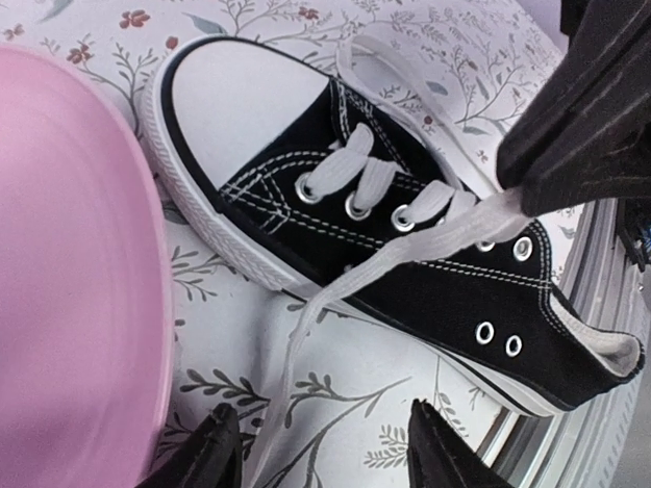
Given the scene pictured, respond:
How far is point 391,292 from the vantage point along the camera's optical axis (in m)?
0.114

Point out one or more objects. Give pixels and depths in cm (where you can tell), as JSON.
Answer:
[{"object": "sneaker", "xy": [451, 298], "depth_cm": 11.9}, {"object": "white lace", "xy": [410, 246]}]

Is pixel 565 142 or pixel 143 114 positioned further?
pixel 143 114

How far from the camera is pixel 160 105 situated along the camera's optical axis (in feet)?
0.313

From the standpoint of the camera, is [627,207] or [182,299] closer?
[182,299]

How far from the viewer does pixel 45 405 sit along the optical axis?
0.080m

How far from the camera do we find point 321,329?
0.132 m

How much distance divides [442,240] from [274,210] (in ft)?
0.155

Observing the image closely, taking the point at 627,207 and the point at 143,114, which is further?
the point at 627,207

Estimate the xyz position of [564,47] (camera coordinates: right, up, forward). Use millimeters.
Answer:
(375, 307, 411)

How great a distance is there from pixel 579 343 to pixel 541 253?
0.054m

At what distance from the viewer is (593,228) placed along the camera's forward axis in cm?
25.6

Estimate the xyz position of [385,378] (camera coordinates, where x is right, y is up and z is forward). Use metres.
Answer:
(0.024, -0.054, 0.136)

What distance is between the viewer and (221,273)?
0.123 metres

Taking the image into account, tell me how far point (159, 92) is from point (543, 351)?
6.90 inches

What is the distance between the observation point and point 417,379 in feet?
0.463

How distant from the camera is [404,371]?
140 millimetres

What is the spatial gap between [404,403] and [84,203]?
14.5 cm
